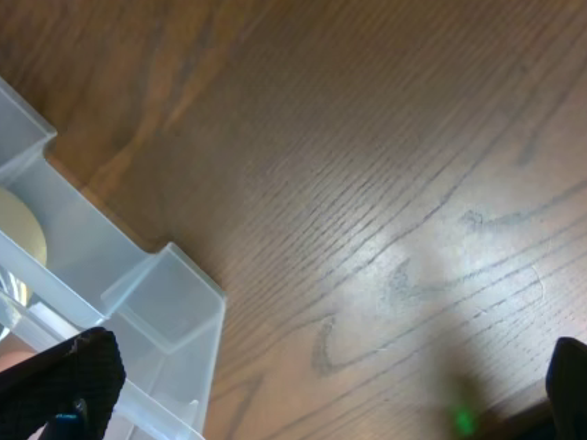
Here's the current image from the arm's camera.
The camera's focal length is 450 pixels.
Am I, at my fingertips, closer than 400 millimeters to the container @ (x=43, y=236)?
Answer: Yes.
